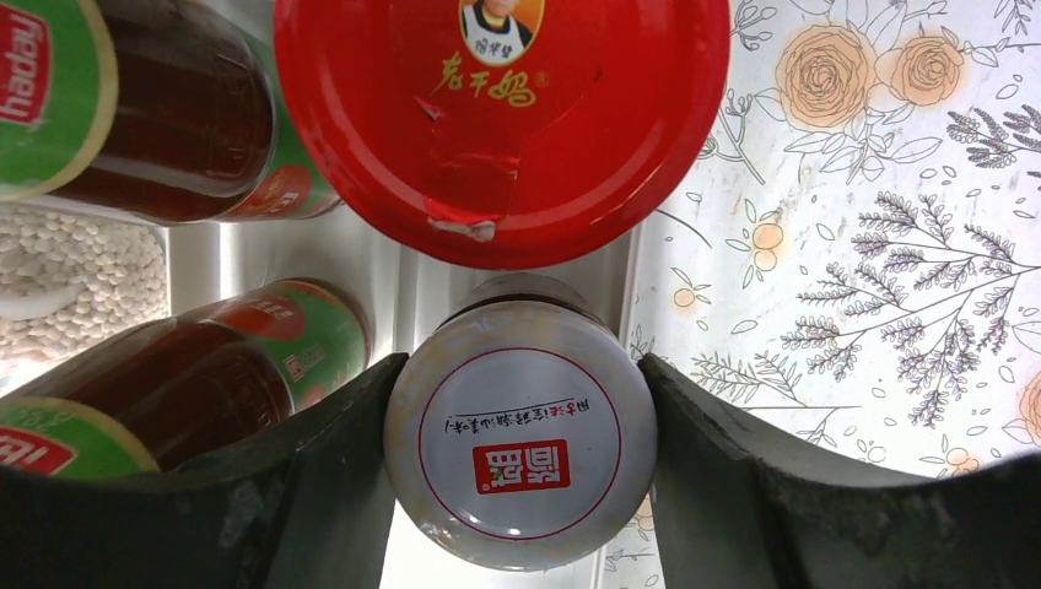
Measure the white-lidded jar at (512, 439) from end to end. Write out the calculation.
Real span: about 6.0 cm
Edge pixels: (415, 523), (621, 347)
Span in pixels = sqrt((621 - 415)^2 + (523 - 347)^2) = 271 px
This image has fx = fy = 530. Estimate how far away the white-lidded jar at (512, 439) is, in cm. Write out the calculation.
Distance = focal length * real span / span in pixels = 530 * 6.0 / 271 = 11.7 cm
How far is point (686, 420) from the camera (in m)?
0.10
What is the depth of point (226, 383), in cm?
12.0
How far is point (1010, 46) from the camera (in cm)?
20.7
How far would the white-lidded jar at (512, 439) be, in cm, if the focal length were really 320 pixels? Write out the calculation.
Distance = focal length * real span / span in pixels = 320 * 6.0 / 271 = 7.1 cm
